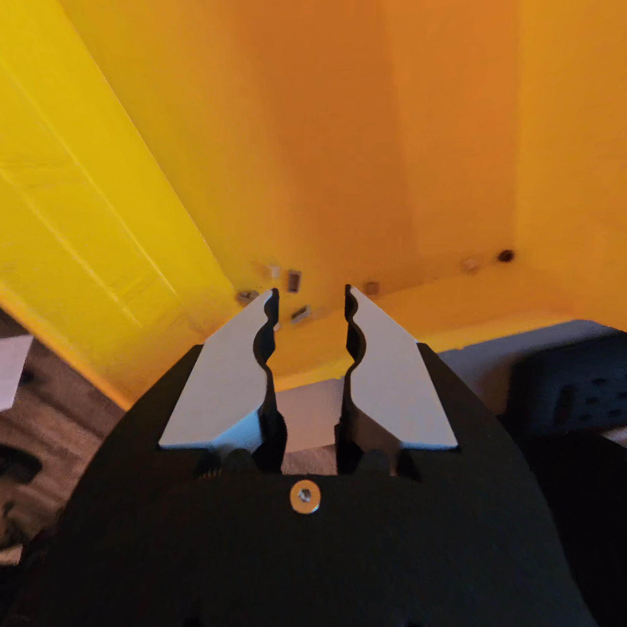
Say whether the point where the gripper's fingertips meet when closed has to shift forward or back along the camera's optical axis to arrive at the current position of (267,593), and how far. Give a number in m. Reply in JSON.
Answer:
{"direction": "back", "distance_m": 0.113}

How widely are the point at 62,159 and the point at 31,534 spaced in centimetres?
384.0

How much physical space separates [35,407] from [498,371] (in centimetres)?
210.7

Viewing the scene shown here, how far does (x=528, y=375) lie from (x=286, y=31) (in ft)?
0.89

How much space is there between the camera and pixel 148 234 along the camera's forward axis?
0.430 ft

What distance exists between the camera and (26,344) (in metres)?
0.92

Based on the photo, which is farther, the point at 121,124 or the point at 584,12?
the point at 121,124

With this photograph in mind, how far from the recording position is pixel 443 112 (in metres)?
0.13

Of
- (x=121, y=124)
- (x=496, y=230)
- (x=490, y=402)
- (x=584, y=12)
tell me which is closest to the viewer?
(x=584, y=12)

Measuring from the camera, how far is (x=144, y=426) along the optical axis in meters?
0.07

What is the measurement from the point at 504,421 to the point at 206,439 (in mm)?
304

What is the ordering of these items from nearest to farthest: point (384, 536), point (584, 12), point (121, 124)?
1. point (384, 536)
2. point (584, 12)
3. point (121, 124)

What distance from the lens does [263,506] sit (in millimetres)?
49

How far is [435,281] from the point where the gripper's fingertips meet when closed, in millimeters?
90

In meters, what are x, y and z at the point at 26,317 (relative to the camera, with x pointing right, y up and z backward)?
(-0.089, -0.001, -0.082)

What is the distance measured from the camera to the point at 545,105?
11.9 centimetres

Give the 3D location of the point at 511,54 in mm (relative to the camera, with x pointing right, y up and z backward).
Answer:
(90, 118, -120)

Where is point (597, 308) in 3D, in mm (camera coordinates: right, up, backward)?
(140, 2, -129)

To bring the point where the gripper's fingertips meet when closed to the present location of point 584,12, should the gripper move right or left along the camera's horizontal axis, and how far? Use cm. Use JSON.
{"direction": "right", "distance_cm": 9.8}

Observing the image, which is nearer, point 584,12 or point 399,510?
point 399,510

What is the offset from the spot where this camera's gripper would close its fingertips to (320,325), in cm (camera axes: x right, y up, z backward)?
(0.6, -2.3, -3.8)

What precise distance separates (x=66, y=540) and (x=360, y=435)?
63 mm

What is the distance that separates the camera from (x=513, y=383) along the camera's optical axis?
22.8cm

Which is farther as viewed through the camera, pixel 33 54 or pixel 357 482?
pixel 33 54

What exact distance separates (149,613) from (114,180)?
0.15 m

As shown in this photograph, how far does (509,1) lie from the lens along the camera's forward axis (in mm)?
111

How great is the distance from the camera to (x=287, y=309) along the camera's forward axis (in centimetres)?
19.8
